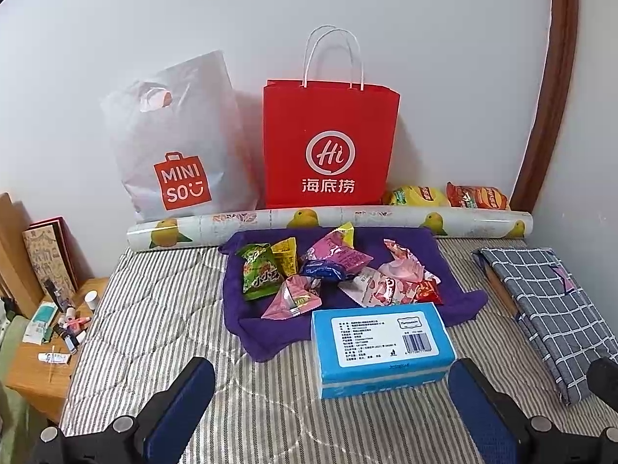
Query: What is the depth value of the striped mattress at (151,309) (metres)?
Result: Around 0.396 m.
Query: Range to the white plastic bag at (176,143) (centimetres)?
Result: Around 39.3 cm.
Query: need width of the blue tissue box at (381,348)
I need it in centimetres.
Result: Around 9.8 cm.
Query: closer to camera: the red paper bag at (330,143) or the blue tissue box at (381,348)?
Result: The blue tissue box.
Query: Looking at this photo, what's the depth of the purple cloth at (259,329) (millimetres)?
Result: Around 350 mm.
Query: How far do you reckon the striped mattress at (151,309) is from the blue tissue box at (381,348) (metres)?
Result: Around 0.338 m.
